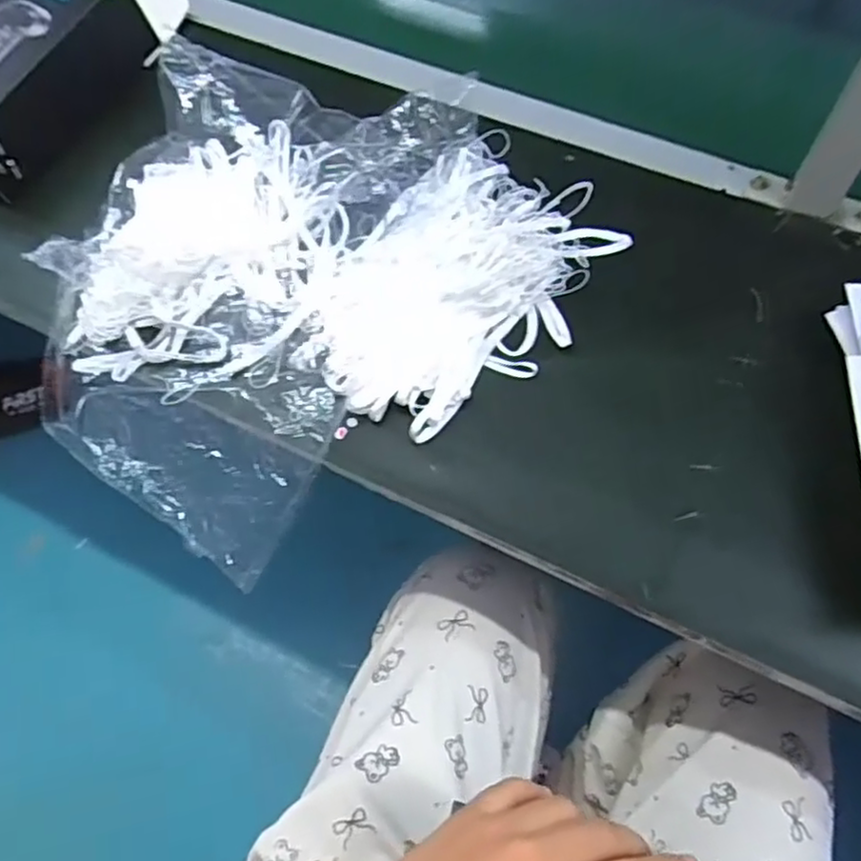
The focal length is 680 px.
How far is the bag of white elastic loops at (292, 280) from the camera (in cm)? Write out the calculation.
Edges: (473, 113), (189, 549)
Physical size ≈ 33.0 cm
Apparent size = √((473 - 189)² + (549 - 113)²) = 520 px
Distance from the camera = focal length · physical size / apparent size = 680 · 33.0 / 520 = 43.2 cm
